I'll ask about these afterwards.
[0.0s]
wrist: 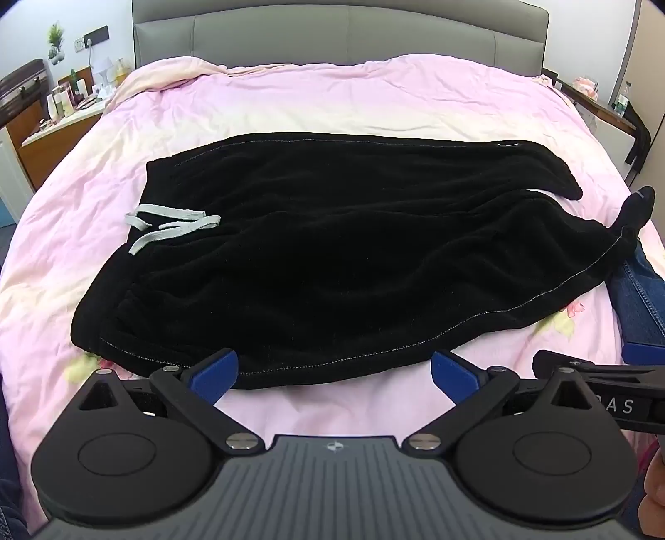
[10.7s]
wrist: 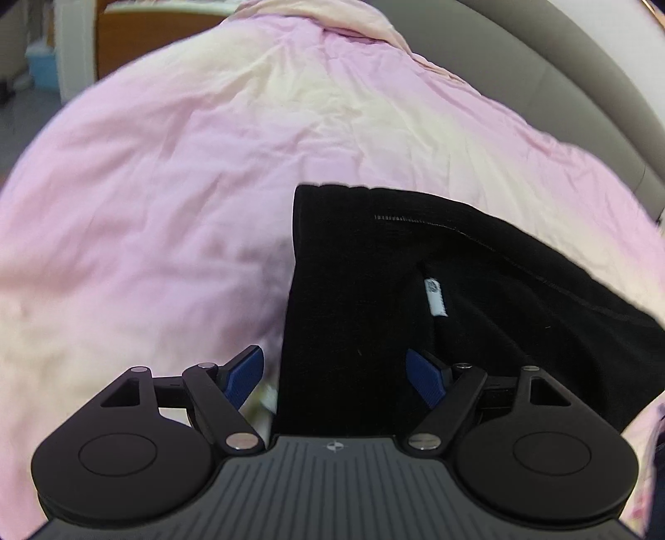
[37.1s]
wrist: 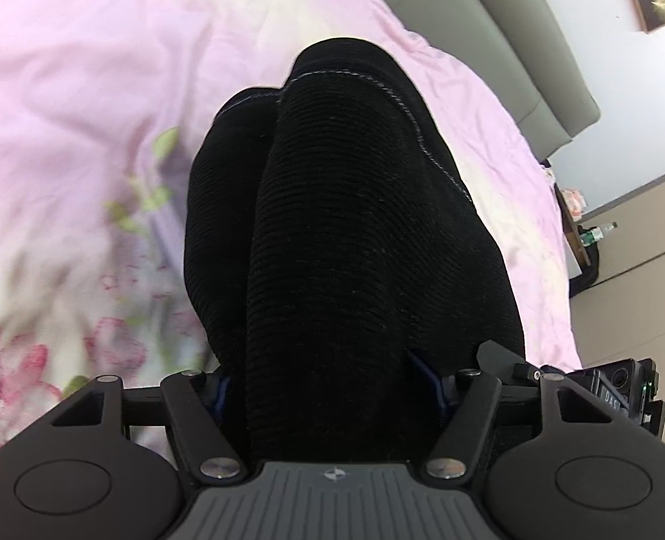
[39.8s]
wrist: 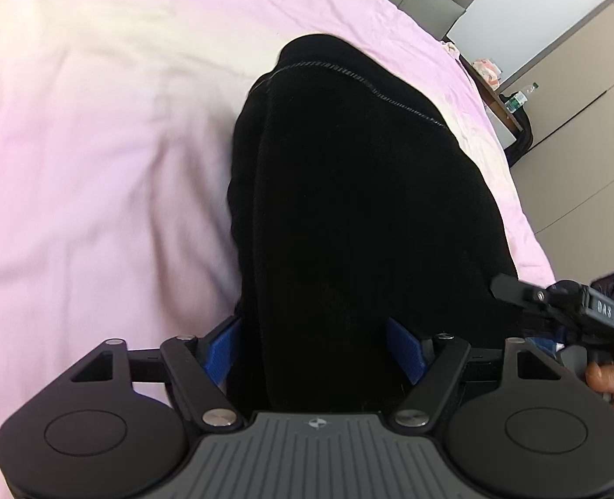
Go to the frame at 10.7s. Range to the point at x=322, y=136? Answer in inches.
13.5
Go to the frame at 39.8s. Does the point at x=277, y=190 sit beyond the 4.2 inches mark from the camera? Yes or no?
yes
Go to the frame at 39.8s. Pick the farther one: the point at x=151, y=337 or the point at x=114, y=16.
point at x=114, y=16
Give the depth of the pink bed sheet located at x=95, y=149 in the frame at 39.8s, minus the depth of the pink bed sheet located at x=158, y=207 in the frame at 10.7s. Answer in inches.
-1.8
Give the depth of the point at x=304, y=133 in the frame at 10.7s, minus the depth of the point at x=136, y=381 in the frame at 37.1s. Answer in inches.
7.1
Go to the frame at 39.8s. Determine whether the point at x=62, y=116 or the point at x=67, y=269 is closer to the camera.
point at x=67, y=269
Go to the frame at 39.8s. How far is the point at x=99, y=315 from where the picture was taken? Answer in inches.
5.7
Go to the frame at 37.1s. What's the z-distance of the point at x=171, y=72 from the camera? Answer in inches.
9.0
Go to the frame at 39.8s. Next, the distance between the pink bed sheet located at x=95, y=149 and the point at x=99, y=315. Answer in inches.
4.4
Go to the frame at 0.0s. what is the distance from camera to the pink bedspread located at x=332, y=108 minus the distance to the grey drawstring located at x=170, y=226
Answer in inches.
11.3
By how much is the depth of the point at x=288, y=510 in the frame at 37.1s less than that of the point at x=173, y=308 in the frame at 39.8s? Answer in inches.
4.9
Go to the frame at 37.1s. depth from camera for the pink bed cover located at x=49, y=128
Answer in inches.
6.0
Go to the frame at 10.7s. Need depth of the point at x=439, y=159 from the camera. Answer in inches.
15.9
